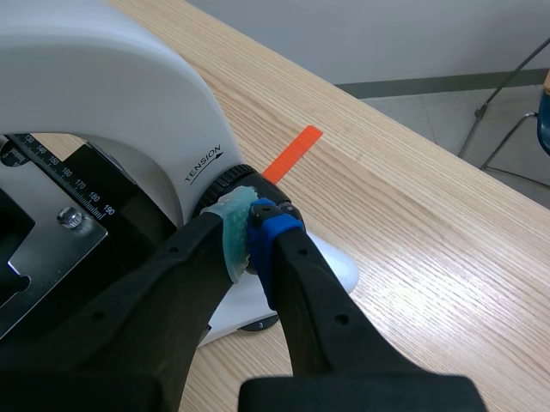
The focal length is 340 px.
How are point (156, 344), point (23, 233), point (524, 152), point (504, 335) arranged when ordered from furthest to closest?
1. point (524, 152)
2. point (504, 335)
3. point (23, 233)
4. point (156, 344)

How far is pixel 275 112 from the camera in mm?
413

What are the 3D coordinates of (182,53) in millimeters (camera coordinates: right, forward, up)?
(-135, 460, 208)

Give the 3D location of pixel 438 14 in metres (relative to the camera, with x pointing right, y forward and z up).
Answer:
(0.525, 1.102, 0.632)

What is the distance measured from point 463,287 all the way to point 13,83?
0.36m

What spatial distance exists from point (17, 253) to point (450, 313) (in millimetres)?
330

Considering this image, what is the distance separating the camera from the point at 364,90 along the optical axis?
1420 millimetres

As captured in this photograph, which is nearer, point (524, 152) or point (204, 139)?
point (204, 139)

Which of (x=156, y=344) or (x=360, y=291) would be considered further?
(x=360, y=291)

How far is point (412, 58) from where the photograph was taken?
1.28m

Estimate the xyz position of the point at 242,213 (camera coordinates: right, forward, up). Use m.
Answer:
(-0.014, 0.122, -0.003)

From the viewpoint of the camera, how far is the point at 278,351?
297mm

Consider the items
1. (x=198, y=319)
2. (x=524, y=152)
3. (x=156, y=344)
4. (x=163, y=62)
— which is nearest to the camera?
(x=156, y=344)

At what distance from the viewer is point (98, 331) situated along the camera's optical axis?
6.2 cm

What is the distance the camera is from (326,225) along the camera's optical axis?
1.151ft

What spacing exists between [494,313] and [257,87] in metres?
0.36

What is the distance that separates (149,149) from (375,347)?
0.12 metres

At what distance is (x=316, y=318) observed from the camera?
6.8 centimetres

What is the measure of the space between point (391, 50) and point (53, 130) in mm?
1349

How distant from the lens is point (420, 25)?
3.753 ft

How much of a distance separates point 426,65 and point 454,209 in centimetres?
117.6

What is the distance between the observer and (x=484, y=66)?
1339 millimetres

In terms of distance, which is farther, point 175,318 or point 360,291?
point 360,291
